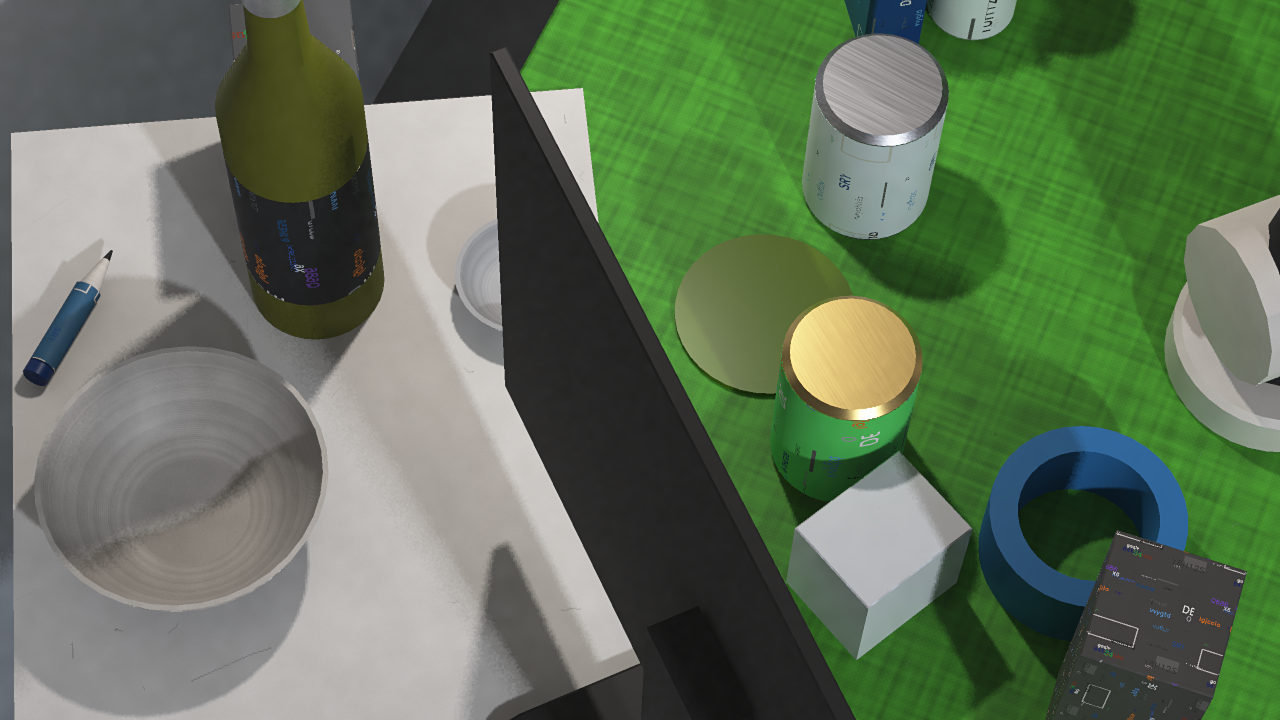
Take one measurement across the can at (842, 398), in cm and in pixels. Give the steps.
Actual span ≈ 7.2 cm
Edge pixels: (776, 390), (912, 408)
Span in pixels = √((912 − 776)² + (408 − 390)²) = 137 px
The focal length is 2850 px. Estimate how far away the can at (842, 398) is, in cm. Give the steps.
Depth = focal length × actual span ÷ span in pixels = 2850 × 7.2 ÷ 137 = 149.8 cm
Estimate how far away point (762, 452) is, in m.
1.588
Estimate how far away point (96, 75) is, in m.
2.031
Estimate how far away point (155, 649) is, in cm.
152.3
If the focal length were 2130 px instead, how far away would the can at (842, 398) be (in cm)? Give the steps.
Depth = focal length × actual span ÷ span in pixels = 2130 × 7.2 ÷ 137 = 111.9 cm
